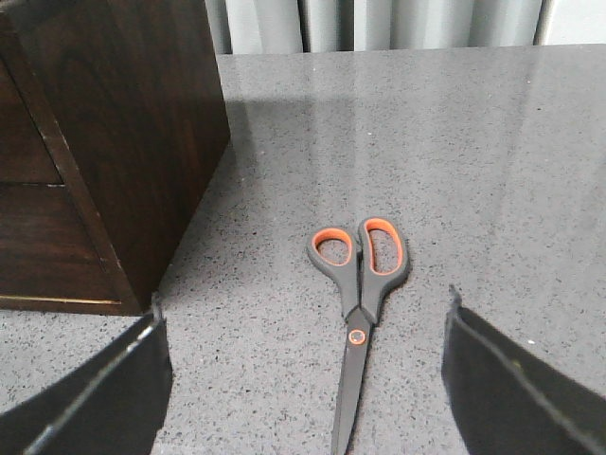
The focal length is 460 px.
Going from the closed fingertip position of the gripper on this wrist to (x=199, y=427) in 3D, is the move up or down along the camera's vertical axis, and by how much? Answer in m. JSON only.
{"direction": "down", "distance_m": 0.088}

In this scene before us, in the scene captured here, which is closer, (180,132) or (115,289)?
(115,289)

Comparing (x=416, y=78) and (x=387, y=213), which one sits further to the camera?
(x=416, y=78)

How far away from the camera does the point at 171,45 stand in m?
0.353

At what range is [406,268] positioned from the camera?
1.104 feet

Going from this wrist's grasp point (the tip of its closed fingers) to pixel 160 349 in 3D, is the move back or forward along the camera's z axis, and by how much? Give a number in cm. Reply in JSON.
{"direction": "back", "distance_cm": 1.8}

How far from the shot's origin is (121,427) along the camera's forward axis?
0.269 feet

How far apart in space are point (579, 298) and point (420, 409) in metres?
0.141

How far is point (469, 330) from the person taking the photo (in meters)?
0.094

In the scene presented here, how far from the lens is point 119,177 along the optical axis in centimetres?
28.8

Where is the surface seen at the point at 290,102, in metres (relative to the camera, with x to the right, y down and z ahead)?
(-0.020, -0.142, 0.576)

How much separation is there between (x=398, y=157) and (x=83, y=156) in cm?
30.0

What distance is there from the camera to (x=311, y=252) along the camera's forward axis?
1.163 ft

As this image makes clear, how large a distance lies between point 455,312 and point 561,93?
1.752 feet

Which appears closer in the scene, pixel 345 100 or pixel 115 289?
pixel 115 289

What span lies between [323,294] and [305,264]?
0.033 meters

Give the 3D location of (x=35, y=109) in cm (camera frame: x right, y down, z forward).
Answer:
(-13.1, -5.2, 22.7)

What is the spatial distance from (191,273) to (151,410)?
272mm

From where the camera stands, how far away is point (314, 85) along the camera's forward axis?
0.609 m

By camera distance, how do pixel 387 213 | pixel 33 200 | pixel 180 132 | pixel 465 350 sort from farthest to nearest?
pixel 387 213 → pixel 180 132 → pixel 33 200 → pixel 465 350

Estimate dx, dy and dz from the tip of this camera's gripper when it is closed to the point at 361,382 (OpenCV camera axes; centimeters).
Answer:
(3.2, 6.6, 16.0)

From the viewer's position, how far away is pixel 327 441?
0.255 m

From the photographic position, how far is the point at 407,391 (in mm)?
274

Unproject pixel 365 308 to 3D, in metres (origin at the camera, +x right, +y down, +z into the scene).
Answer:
(0.039, 0.061, 0.311)

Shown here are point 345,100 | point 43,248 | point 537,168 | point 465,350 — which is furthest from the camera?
point 345,100

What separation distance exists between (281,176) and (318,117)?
0.125m

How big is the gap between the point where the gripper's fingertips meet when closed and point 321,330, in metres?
0.199
